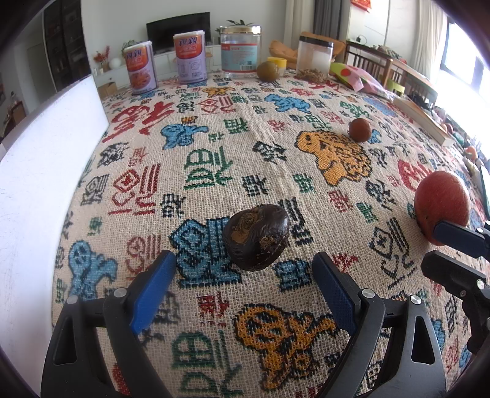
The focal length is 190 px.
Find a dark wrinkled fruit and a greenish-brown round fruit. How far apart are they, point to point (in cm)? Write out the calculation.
Dark wrinkled fruit: pixel (256, 234), depth ~ 9.6 cm
Greenish-brown round fruit: pixel (268, 71), depth ~ 31.3 cm
Offset across the image ~ 28.6 cm
Depth offset = 31.3 - 9.6 = 21.7 cm
Distance = sqrt(offset across the image**2 + depth offset**2) = sqrt(28.6**2 + 21.7**2) = 35.9 cm
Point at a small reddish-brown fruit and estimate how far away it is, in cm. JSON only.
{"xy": [359, 129], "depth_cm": 19.2}
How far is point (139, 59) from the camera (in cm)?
26.2
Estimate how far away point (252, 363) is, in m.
0.077
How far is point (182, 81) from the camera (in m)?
0.332
